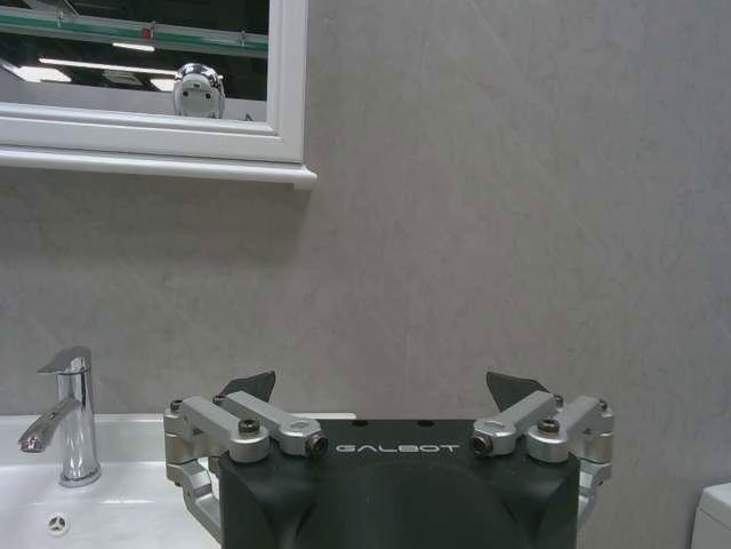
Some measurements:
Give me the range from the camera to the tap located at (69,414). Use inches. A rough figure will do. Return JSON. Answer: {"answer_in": 22}
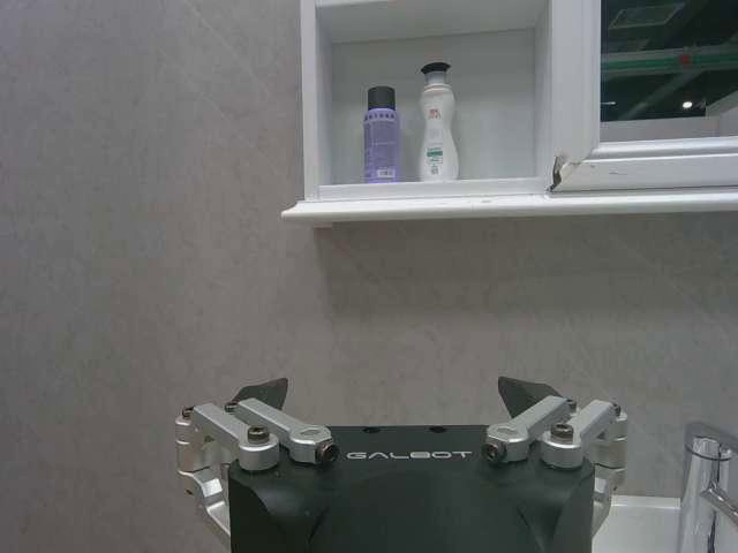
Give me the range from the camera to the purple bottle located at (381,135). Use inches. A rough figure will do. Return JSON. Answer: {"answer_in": 22}
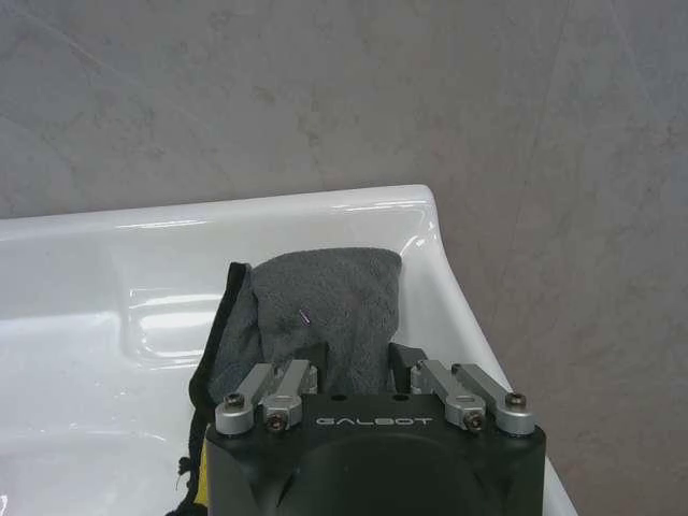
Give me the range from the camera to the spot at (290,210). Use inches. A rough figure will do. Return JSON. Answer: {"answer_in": 12}
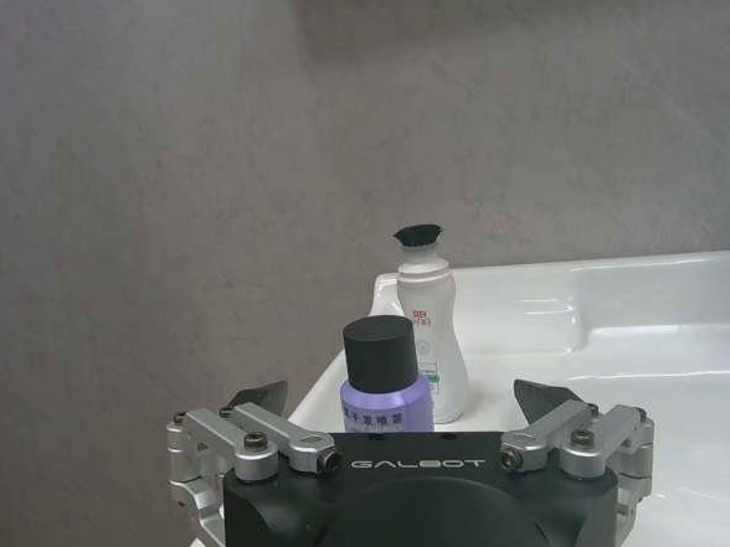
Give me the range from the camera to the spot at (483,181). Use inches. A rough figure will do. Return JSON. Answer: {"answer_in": 20}
